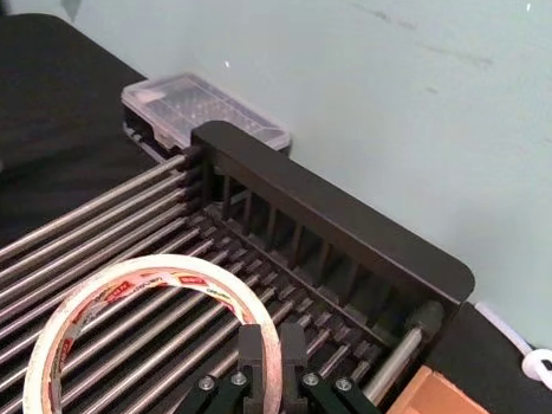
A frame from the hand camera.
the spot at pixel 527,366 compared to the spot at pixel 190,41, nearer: The spot at pixel 527,366.
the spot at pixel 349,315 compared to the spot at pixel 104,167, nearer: The spot at pixel 349,315.
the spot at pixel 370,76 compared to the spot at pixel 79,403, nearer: The spot at pixel 79,403.
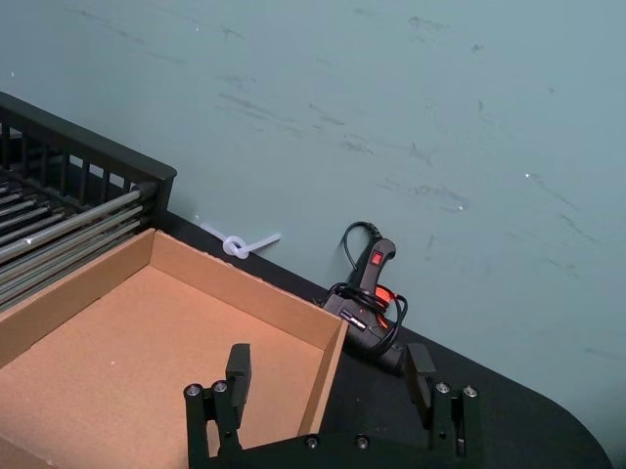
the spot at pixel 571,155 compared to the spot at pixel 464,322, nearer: The spot at pixel 571,155.
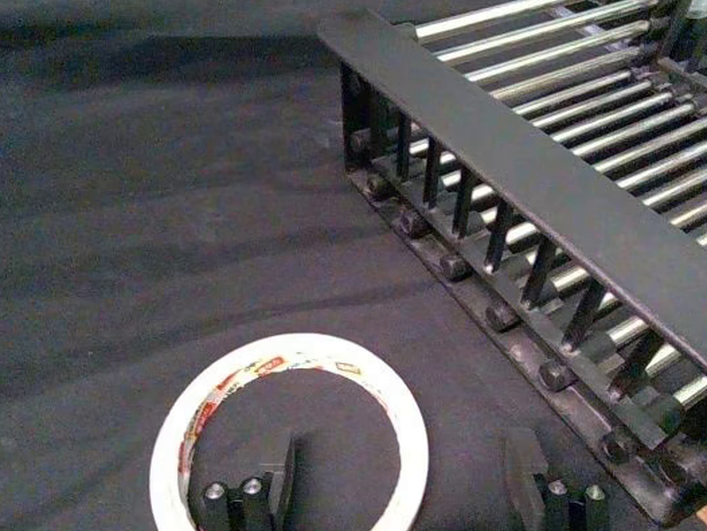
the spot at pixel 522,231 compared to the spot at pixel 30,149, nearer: The spot at pixel 522,231.
